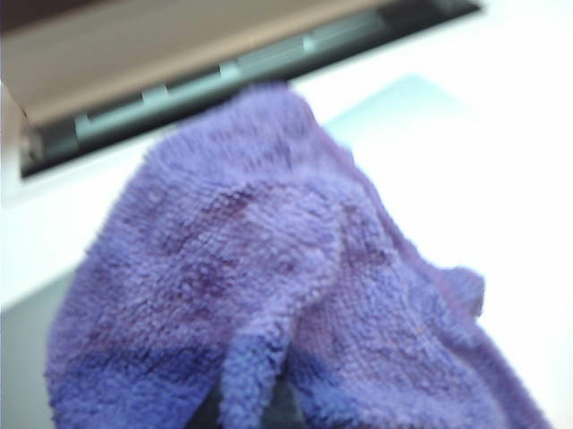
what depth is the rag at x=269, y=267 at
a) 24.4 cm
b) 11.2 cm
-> b
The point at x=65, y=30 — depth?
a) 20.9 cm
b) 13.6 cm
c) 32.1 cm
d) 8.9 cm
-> c
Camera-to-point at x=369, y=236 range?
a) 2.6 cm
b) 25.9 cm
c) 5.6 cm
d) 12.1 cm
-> d
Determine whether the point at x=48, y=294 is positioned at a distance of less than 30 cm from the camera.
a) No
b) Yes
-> b
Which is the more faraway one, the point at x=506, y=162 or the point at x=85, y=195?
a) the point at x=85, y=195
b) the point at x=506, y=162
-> a
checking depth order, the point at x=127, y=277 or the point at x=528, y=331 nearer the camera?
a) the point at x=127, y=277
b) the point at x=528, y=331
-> a
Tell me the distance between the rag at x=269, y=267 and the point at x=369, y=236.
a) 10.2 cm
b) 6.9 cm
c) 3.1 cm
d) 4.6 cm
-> c
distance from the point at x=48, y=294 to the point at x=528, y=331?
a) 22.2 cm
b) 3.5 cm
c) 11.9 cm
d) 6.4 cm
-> a
